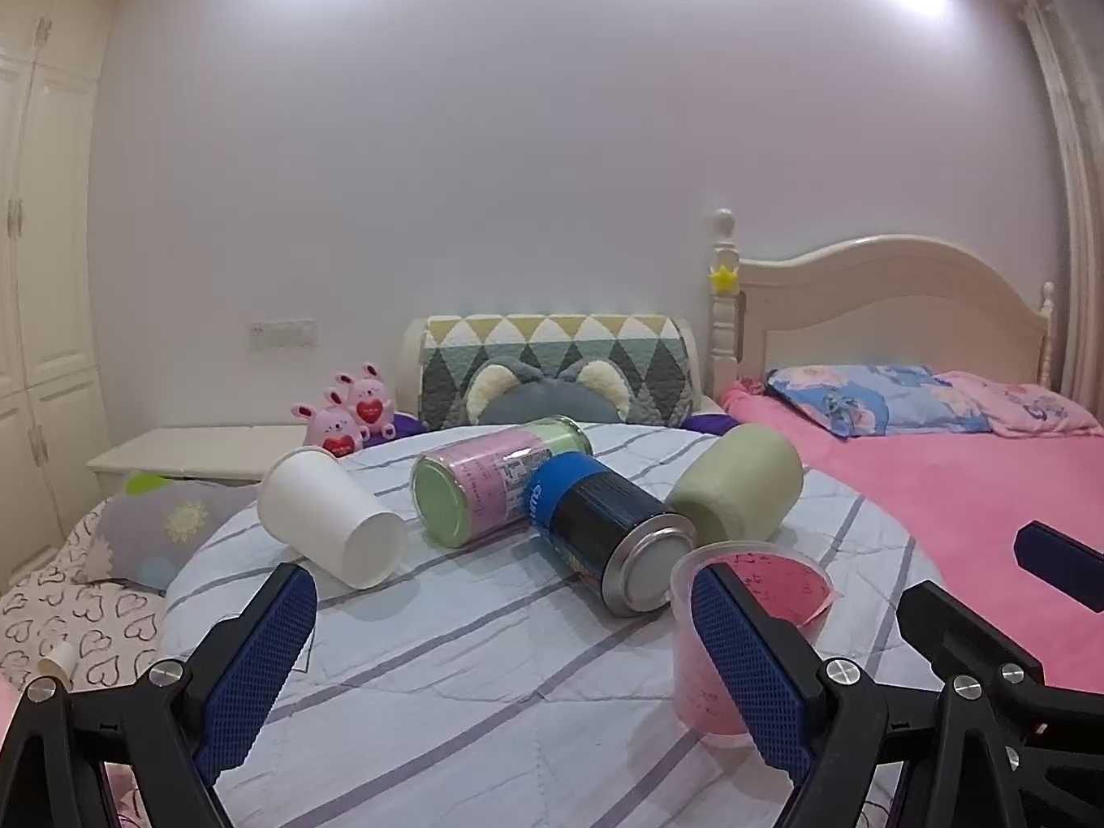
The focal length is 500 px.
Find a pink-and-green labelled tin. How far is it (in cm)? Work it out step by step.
Location: (496, 480)
Edges: (488, 433), (518, 521)
Size in pixels = √((518 - 488)² + (521 - 433)²) = 93 px
True size ≈ 6.6 cm
Distance = focal length × true size / size in pixels = 500 × 6.6 / 93 = 35.5 cm
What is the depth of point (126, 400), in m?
1.541
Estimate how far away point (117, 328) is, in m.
1.455
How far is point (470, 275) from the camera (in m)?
1.323
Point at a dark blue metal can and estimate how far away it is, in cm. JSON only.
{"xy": [605, 535], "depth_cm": 25.1}
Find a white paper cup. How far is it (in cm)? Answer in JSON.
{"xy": [329, 515], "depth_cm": 27.6}
